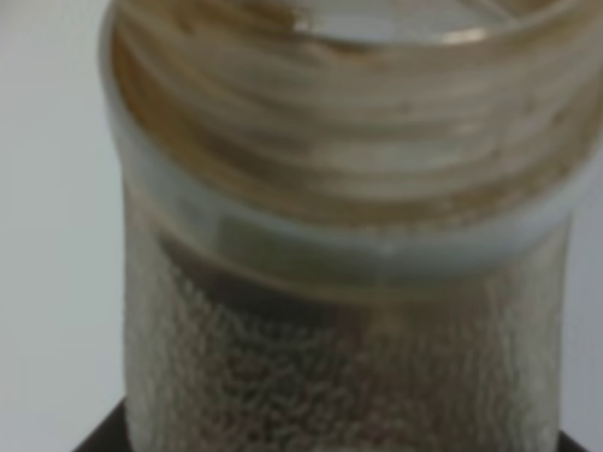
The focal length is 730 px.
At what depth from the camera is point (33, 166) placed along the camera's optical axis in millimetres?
227

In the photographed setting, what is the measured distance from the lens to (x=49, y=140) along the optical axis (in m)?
0.23

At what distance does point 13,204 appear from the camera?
22.4 centimetres

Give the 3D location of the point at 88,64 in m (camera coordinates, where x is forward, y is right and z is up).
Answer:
(0.236, -0.069, 0.052)

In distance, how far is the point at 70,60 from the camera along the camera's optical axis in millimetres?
228

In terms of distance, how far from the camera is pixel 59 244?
0.25 meters

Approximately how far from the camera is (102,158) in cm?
25.3

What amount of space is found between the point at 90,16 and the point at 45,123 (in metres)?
0.04

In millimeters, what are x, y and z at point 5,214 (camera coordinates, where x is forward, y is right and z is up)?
(222, -90, 4)

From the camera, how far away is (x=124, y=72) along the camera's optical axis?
0.812 feet

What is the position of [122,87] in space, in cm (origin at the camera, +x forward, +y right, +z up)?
(24.9, -6.1, 4.7)

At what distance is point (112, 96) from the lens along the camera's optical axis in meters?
0.25

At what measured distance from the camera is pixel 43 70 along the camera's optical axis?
22.0 cm
